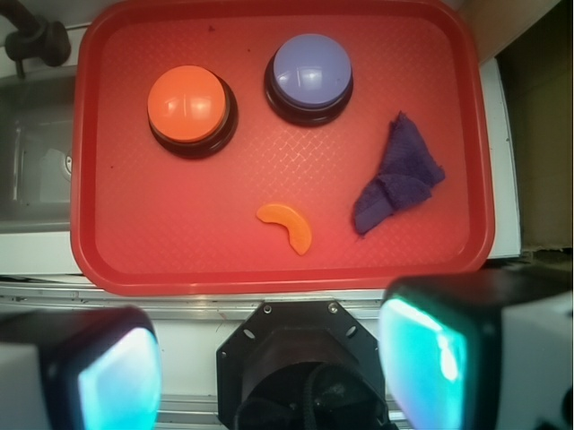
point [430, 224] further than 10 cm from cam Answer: yes
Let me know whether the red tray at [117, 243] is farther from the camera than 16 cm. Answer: yes
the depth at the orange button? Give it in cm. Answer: 25.3 cm
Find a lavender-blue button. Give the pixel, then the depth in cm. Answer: [309, 75], 25.8 cm
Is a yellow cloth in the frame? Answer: no
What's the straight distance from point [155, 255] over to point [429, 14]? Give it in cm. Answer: 37.8 cm
